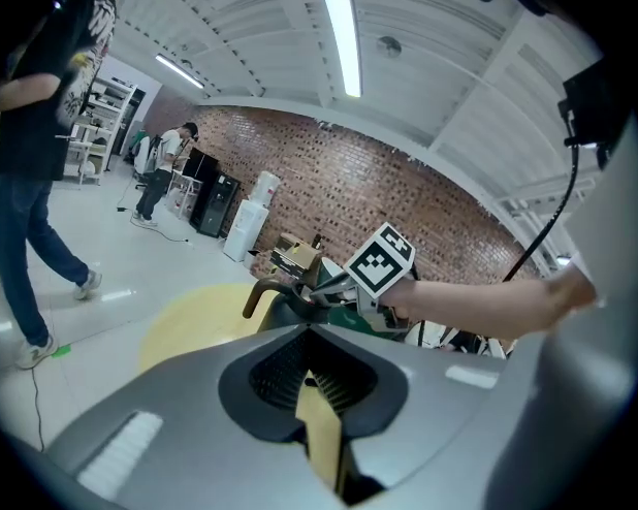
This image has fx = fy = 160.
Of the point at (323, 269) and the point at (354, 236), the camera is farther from the point at (354, 236).
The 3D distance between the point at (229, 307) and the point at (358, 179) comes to 2.10 m.
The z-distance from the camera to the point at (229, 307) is 0.43 m.
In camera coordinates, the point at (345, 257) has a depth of 2.12 m.
